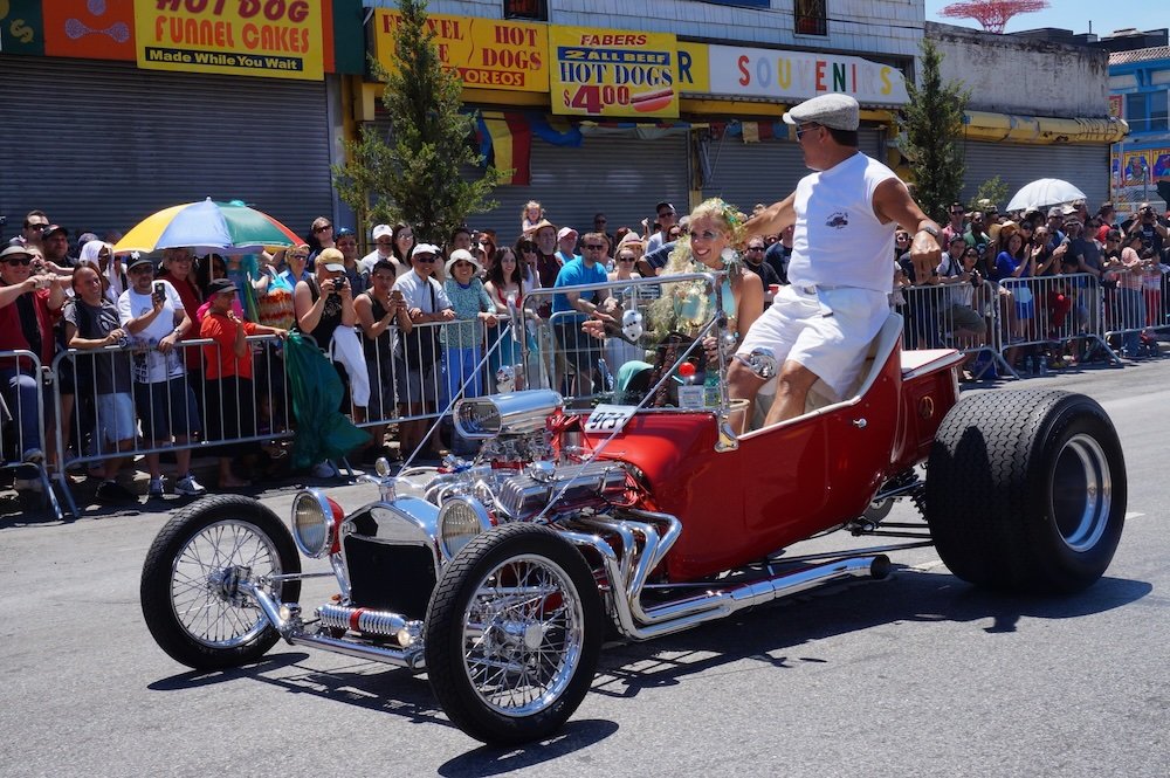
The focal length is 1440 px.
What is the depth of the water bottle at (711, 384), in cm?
571.9
